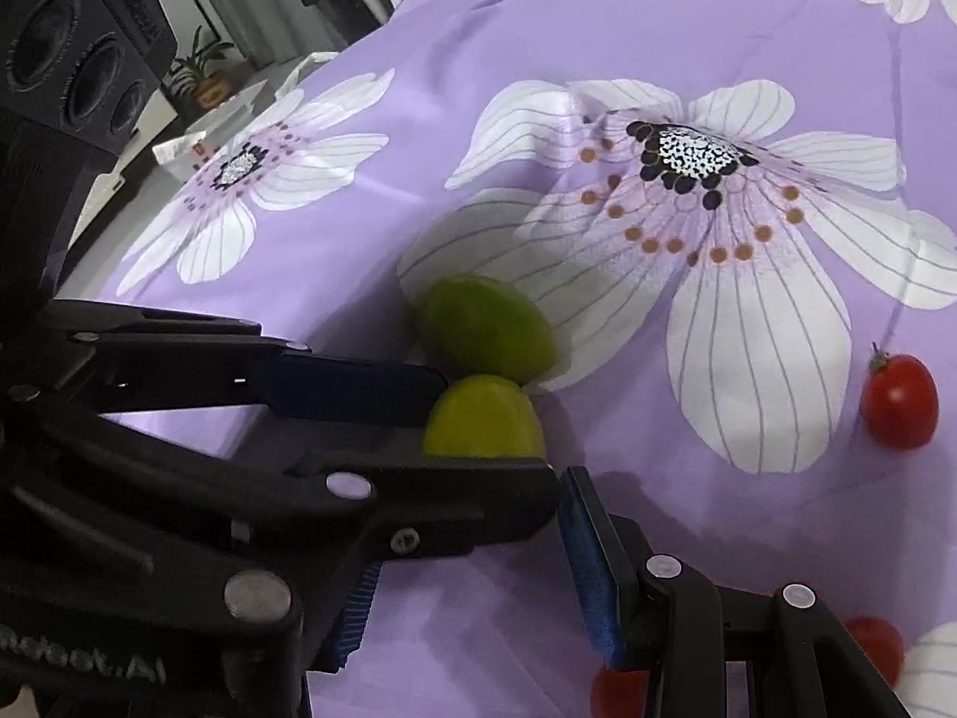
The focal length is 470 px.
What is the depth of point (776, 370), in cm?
13.3
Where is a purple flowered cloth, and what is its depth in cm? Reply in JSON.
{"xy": [758, 104], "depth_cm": 19.8}
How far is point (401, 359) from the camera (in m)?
0.158
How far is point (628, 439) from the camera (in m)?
0.138
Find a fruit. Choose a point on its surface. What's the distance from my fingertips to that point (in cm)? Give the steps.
Where the fingertips would meet: pixel (483, 487), depth ≈ 12.9 cm
Fruit: pixel (475, 321), depth ≈ 14.2 cm
Forward = object depth − fingertip depth = 14.2 − 12.9 = 1.3 cm
Right of the fingertips ≈ -0.2 cm
Down from the fingertips ≈ -4.8 cm
Distance = √(forward² + right² + down²) = √(1.3² + (-0.2)² + (-4.8)²) = 5.0 cm
